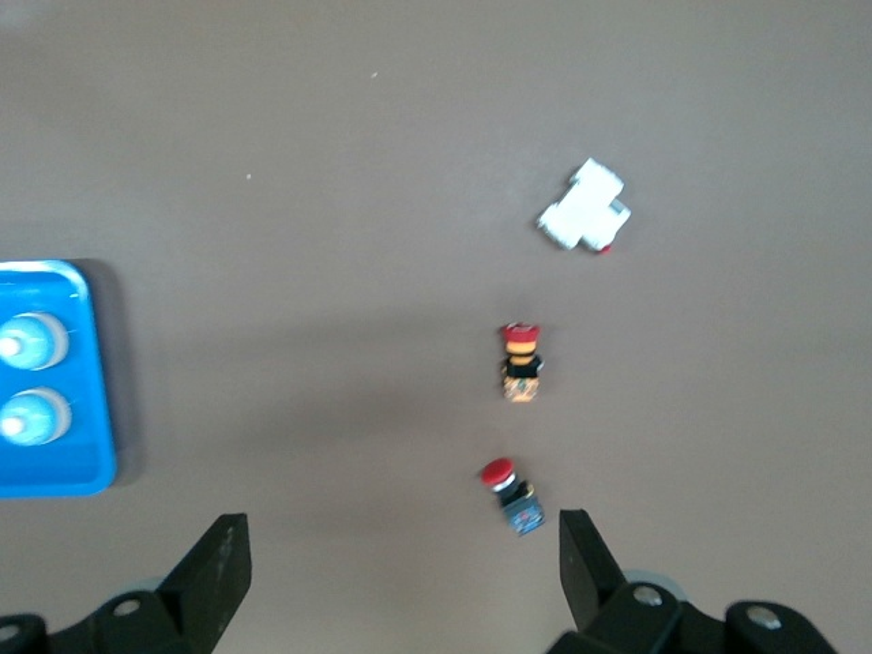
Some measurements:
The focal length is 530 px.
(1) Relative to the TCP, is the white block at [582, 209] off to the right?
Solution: yes
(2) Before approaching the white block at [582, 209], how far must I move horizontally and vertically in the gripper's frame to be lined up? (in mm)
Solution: right 153 millimetres; up 135 millimetres
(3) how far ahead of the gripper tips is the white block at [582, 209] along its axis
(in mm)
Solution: ~362 millimetres
